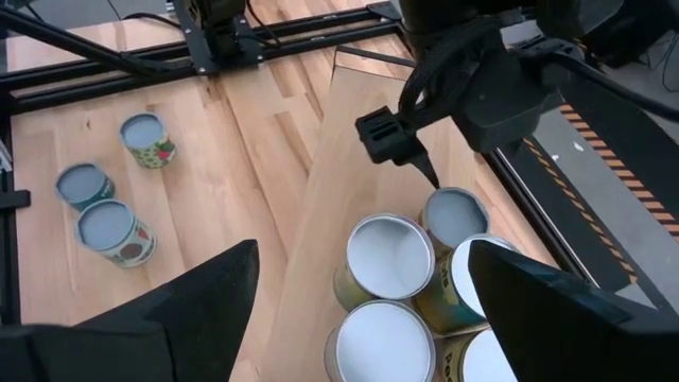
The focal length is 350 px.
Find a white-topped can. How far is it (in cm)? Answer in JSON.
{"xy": [385, 271], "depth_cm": 25.8}
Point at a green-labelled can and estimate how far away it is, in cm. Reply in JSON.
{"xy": [447, 304], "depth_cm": 27.1}
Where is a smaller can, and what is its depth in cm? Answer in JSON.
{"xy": [83, 186], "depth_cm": 48.3}
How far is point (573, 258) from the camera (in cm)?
53.5
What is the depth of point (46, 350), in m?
0.038
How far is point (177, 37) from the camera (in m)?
0.670
